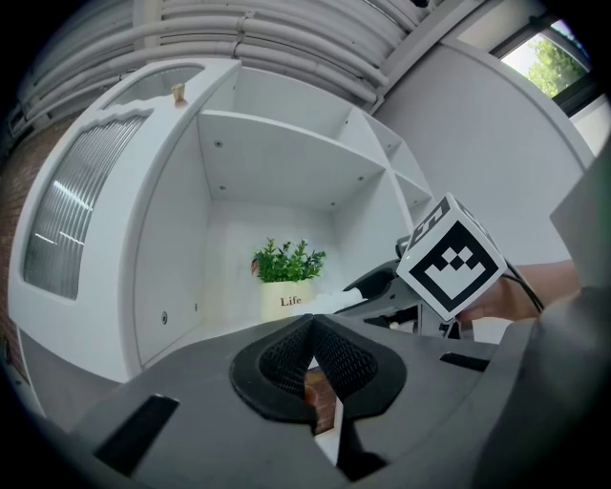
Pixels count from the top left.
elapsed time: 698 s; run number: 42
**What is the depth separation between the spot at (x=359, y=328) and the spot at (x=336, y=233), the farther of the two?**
That's about 39.6 centimeters.

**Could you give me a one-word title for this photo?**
Cabinet

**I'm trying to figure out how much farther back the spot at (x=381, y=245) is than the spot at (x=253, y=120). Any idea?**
The spot at (x=381, y=245) is 14.4 centimeters farther back.

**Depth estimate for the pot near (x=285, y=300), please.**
The depth is 25.2 centimeters.

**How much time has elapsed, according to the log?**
The elapsed time is 698 s.

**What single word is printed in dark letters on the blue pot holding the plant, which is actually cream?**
Life

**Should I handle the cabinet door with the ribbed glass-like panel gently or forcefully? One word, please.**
Gently

